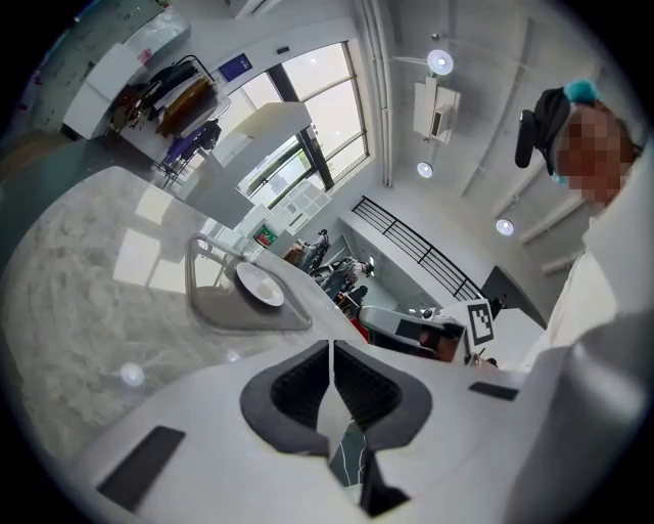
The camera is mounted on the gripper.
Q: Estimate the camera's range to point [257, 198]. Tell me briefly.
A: The depth is 3.27 m.
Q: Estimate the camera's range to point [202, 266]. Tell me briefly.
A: The depth is 0.25 m.
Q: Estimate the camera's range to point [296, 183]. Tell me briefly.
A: The depth is 3.68 m.
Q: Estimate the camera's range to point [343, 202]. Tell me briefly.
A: The depth is 5.05 m.
